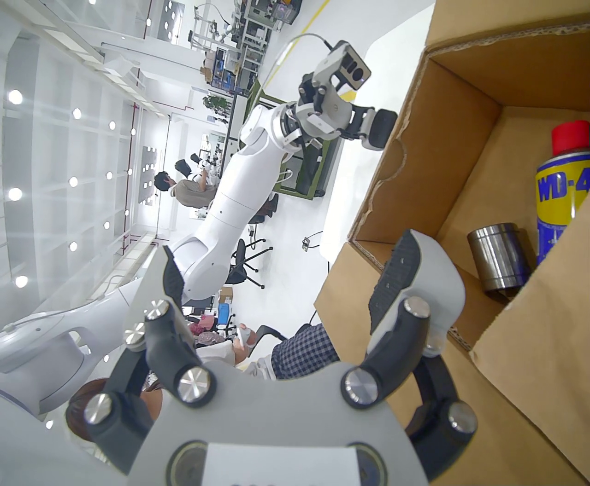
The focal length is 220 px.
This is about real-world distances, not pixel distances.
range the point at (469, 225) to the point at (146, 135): 7129mm
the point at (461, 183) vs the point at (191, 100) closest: the point at (461, 183)
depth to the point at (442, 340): 73mm
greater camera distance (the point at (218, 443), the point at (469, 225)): the point at (469, 225)
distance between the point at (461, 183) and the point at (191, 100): 6704mm
